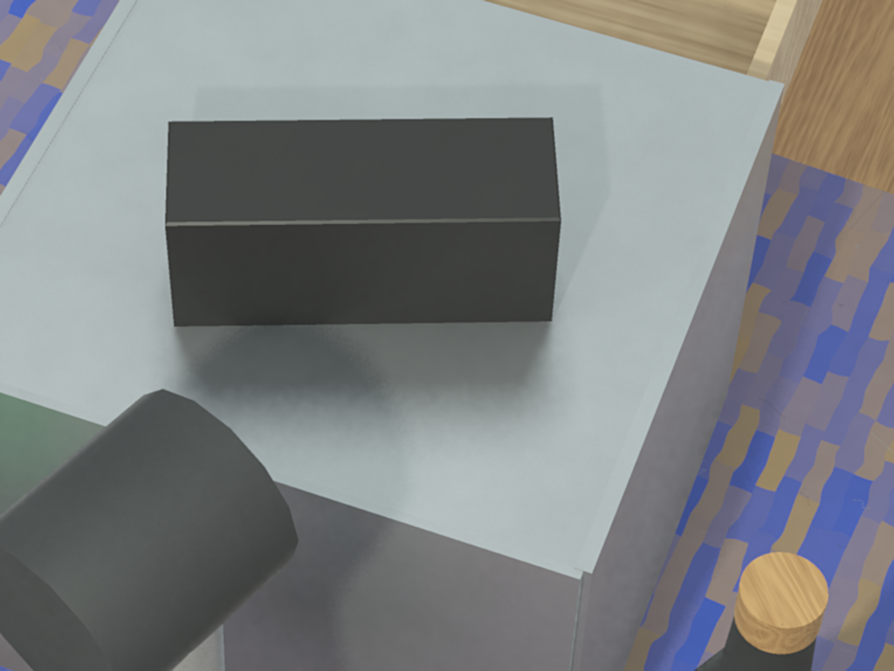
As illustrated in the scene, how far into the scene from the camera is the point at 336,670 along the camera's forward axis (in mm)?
1056

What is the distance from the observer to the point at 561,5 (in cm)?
124.6

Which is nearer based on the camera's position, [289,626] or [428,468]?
[428,468]

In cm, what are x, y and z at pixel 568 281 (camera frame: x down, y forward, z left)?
(-2.0, 102.3, -4.6)

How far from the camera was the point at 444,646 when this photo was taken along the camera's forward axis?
1.013 meters

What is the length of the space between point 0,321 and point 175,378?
71mm

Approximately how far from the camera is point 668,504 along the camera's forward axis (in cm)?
113.8

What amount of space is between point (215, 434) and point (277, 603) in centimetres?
26.8

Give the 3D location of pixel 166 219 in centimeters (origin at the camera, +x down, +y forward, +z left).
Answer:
(-4.1, 95.8, 9.9)

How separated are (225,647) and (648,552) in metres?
0.178

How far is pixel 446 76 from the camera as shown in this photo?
1084mm

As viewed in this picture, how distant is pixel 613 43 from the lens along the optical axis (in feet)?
3.599

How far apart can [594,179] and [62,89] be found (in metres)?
0.396

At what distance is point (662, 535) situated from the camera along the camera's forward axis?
3.779 ft

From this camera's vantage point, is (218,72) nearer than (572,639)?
No

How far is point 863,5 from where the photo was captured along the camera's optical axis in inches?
95.67

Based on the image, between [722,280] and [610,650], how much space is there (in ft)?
0.505

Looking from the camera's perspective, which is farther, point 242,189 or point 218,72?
point 218,72

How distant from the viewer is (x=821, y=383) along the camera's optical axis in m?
1.259

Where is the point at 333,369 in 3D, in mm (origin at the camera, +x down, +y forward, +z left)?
(12, 995, 42)

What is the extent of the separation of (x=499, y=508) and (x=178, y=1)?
0.274m
